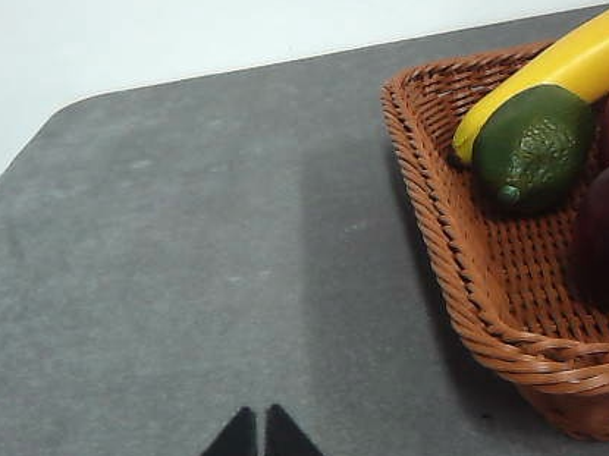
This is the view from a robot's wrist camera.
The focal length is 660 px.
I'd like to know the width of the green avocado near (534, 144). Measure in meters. ~0.052 meters
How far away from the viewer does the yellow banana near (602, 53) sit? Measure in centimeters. ~37.0 centimeters
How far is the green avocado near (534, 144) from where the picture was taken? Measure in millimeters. ~327 millimeters
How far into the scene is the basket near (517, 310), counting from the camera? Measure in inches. ~11.7 inches
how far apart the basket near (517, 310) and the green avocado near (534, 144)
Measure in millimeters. ~87 millimeters
